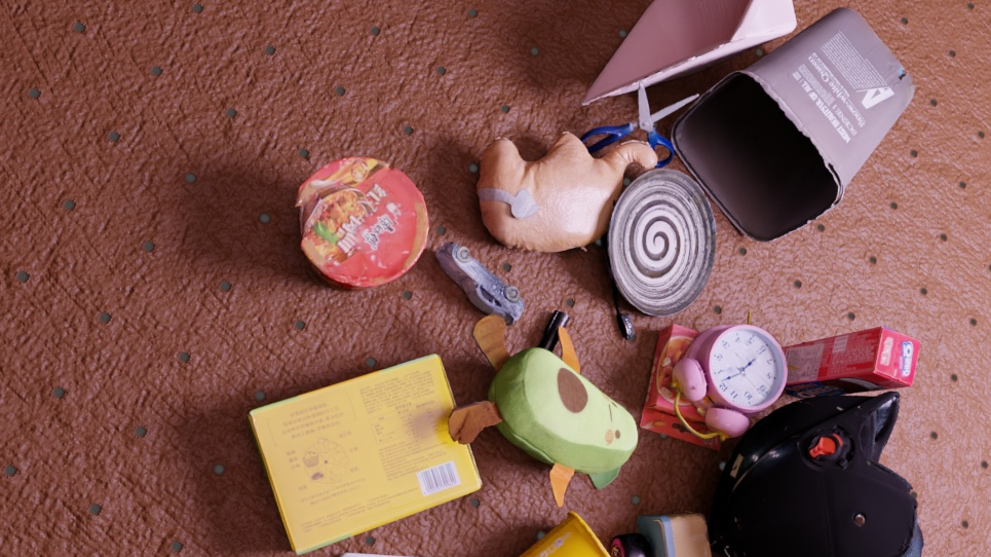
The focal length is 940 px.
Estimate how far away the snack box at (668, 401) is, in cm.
114.8
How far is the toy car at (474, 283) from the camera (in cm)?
108.0
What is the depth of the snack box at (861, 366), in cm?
111.8
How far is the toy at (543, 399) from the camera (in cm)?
104.8
